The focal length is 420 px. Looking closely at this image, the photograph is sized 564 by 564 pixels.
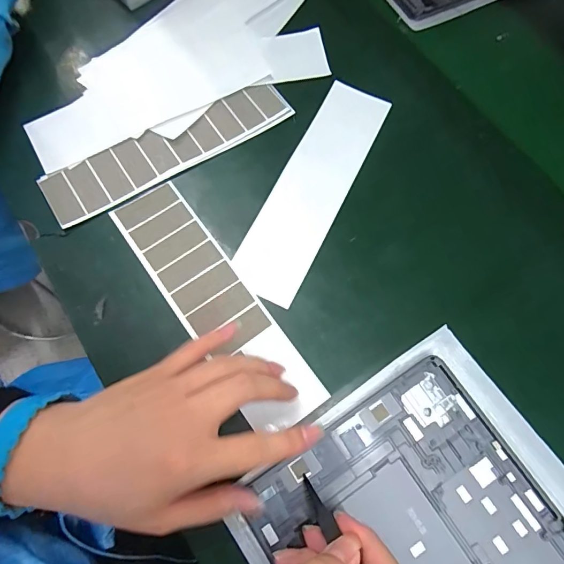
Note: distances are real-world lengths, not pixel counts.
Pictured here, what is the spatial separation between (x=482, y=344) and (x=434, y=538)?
0.135 metres

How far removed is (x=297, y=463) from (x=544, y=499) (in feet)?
0.527

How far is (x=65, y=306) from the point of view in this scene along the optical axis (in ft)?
1.018

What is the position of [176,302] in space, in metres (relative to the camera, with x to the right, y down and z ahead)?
(-0.079, 0.015, 0.316)

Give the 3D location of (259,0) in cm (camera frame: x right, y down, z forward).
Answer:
(-2.3, -27.9, 41.5)

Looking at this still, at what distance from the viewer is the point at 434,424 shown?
0.939 feet

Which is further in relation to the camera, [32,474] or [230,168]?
[230,168]

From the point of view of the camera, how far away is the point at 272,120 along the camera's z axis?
37.3 cm

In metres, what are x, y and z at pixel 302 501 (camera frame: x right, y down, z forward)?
(0.013, 0.143, 0.272)

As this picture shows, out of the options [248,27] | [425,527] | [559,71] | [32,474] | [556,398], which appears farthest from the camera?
[559,71]

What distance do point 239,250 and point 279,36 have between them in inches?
9.03

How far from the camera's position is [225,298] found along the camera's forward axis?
1.047 feet

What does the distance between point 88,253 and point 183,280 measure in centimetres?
8.0

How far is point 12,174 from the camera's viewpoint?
1.266 ft

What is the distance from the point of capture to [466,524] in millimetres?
268

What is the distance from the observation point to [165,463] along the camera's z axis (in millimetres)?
216

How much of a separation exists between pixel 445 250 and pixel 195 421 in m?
0.231

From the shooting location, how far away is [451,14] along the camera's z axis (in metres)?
0.428

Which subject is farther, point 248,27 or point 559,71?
point 559,71

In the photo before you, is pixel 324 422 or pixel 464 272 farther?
pixel 464 272

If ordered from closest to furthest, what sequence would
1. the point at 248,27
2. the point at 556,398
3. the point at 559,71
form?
1. the point at 556,398
2. the point at 248,27
3. the point at 559,71

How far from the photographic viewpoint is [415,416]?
288 mm

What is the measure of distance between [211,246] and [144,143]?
0.116 m
